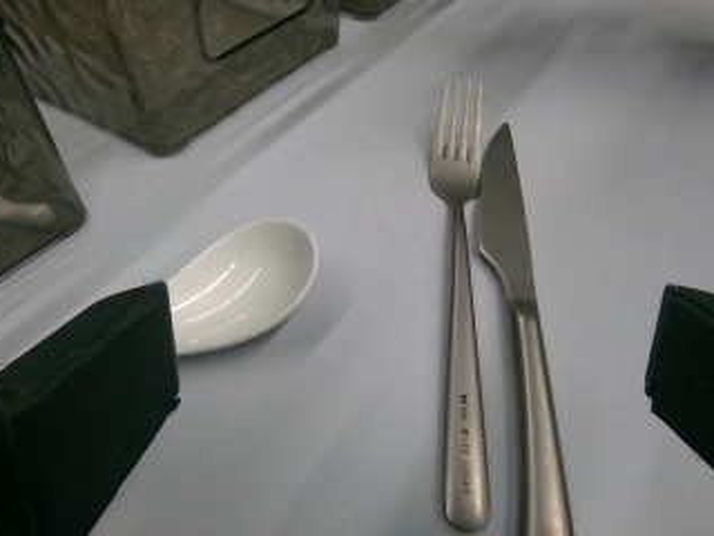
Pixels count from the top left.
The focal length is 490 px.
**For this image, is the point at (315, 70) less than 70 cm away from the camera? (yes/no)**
yes

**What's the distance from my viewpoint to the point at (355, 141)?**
Close to 24.1 cm.

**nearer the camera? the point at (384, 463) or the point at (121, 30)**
The point at (384, 463) is closer to the camera.

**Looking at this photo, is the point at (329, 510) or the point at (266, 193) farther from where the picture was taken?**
It's the point at (266, 193).

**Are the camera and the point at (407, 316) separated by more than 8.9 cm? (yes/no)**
yes

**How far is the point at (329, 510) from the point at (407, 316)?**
approx 7.0 cm

